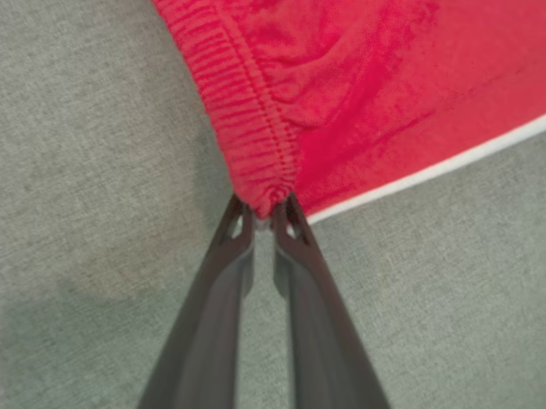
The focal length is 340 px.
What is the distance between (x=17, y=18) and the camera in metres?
0.110

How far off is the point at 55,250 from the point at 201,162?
62 millimetres

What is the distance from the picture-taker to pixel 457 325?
0.168 m

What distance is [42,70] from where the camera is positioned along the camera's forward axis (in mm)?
113

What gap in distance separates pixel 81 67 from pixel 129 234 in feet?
0.210

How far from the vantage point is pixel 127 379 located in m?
0.131

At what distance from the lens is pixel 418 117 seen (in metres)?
0.134

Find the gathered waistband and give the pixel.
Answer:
[264, 204]

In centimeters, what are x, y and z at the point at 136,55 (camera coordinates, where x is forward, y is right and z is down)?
(12.0, -5.1, -5.6)

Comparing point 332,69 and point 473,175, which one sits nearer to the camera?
point 332,69

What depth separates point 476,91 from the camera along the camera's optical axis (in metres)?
0.138

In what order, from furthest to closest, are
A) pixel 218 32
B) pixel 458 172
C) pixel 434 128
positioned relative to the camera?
pixel 458 172
pixel 434 128
pixel 218 32

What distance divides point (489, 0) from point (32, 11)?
186 mm

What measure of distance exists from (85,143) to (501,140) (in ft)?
0.507

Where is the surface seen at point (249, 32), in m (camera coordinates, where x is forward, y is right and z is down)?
(0.115, -0.008, -0.061)

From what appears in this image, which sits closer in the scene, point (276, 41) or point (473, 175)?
point (276, 41)

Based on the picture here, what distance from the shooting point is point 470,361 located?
0.175m

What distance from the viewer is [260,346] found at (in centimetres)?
14.2
